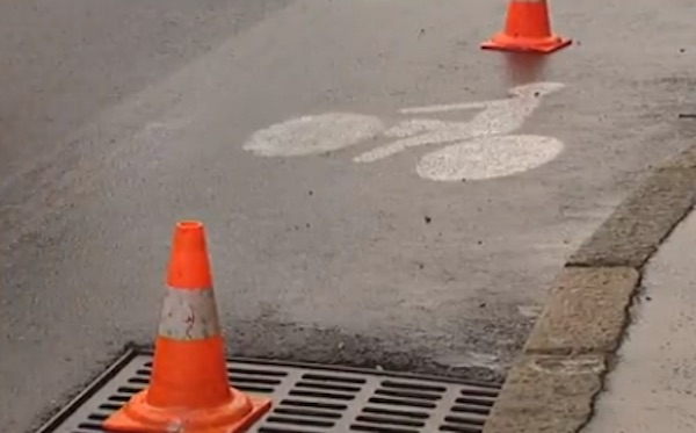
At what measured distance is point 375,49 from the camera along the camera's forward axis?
427 inches

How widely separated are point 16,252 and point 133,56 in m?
3.96

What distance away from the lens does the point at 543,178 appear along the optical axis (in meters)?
7.78

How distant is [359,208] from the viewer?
743 cm

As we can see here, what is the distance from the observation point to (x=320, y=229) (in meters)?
7.13

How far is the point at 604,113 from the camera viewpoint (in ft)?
29.4

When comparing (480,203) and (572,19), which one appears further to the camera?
(572,19)

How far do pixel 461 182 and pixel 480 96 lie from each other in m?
1.80

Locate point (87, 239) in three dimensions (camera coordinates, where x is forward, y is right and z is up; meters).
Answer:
(7.12, -1.03, -0.09)

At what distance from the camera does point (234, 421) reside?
514cm

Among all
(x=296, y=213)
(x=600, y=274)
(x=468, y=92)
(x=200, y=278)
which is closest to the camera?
(x=200, y=278)

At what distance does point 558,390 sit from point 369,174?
115 inches

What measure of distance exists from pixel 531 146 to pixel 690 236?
6.23 feet

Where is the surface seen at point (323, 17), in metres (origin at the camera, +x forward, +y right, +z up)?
(11.98, -0.17, 1.32)

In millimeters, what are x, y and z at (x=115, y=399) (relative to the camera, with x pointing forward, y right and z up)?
(5438, -705, -555)

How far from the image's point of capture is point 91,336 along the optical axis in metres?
6.02

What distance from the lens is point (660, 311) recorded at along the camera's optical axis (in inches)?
227

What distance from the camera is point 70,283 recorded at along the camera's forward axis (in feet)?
21.6

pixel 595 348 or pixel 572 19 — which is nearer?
pixel 595 348

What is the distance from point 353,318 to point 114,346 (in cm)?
81

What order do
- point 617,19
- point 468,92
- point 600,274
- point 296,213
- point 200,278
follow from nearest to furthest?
point 200,278 → point 600,274 → point 296,213 → point 468,92 → point 617,19

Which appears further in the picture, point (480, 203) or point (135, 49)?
point (135, 49)

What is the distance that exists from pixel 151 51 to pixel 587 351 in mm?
5977
